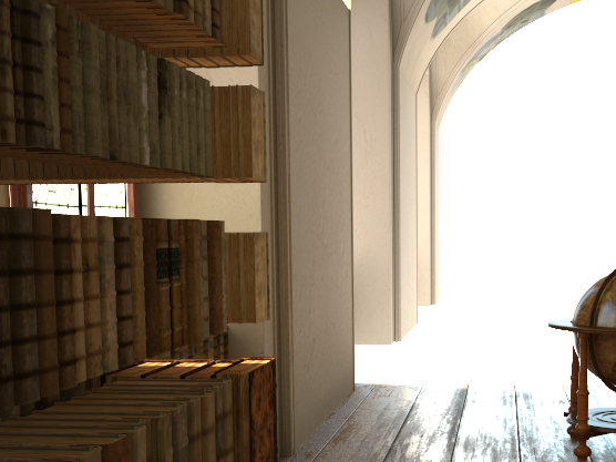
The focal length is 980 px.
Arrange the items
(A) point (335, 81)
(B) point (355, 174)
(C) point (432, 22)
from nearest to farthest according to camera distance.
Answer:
1. (A) point (335, 81)
2. (B) point (355, 174)
3. (C) point (432, 22)

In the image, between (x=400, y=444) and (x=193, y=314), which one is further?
(x=400, y=444)

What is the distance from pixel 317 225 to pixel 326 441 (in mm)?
1882

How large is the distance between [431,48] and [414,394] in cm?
916

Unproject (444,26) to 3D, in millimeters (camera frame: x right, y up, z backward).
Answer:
(2423, 3599, -17598)

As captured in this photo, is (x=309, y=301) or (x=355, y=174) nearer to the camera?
(x=309, y=301)

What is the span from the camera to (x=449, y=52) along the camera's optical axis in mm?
22255

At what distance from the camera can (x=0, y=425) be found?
2136 millimetres

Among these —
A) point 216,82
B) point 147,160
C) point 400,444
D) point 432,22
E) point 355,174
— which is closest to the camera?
point 147,160

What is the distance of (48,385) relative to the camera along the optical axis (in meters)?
1.62

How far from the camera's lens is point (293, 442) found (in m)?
7.45

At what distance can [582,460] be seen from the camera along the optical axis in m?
6.96

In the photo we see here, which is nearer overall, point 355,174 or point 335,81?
point 335,81

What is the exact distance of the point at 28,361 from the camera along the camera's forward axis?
1556 millimetres

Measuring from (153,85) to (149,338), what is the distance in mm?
606

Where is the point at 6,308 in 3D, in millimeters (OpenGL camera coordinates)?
(-449, -118, -1512)

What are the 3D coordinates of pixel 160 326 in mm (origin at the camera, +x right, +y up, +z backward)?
(-323, -210, -2181)

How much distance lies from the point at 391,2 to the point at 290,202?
826 centimetres

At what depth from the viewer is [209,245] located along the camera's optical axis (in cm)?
257

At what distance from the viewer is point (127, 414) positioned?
2251mm

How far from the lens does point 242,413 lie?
2.79 meters

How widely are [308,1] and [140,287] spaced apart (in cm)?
658

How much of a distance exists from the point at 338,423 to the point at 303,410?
86 centimetres
